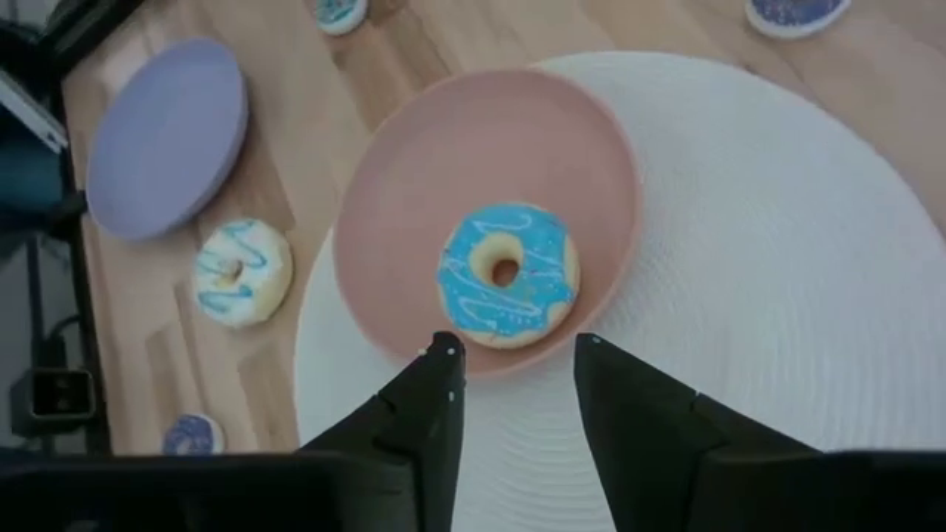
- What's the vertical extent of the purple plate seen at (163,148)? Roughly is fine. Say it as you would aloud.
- twenty-three millimetres
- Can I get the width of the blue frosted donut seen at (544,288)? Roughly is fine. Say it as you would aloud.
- seventy-eight millimetres
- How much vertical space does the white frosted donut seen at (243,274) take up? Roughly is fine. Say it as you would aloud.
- thirty millimetres
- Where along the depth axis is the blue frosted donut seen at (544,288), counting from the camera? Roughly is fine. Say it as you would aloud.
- two hundred forty-nine millimetres
